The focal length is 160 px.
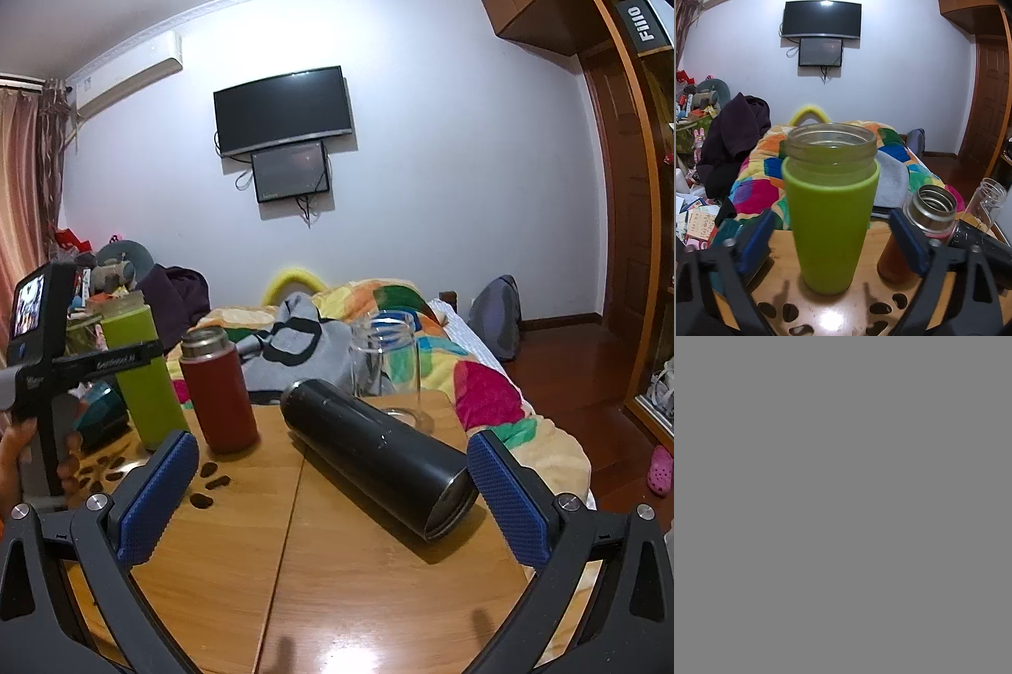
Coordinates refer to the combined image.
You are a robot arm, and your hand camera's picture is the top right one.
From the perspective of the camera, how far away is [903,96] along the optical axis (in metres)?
1.577

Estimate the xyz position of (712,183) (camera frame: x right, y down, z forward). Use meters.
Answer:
(-0.527, 0.066, 0.474)

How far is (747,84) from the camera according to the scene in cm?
124.2

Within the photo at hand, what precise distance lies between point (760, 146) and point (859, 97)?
1.232 meters

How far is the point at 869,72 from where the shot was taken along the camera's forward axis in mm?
1401

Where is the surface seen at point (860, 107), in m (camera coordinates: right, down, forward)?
(0.177, -0.639, 1.593)

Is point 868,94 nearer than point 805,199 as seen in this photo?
No

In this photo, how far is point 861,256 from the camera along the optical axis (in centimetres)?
20.7

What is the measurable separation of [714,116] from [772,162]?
1.137 m

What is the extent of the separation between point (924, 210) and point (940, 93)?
212.4 centimetres

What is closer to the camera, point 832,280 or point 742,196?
point 832,280

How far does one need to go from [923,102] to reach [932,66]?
497mm

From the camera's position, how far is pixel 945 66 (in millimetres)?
1405

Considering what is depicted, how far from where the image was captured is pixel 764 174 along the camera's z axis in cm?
50.1

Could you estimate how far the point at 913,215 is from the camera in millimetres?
128

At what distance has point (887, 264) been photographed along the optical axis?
0.522 feet

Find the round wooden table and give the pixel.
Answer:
[833, 317]

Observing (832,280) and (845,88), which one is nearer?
(832,280)

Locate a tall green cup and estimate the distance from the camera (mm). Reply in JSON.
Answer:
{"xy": [829, 222], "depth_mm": 86}
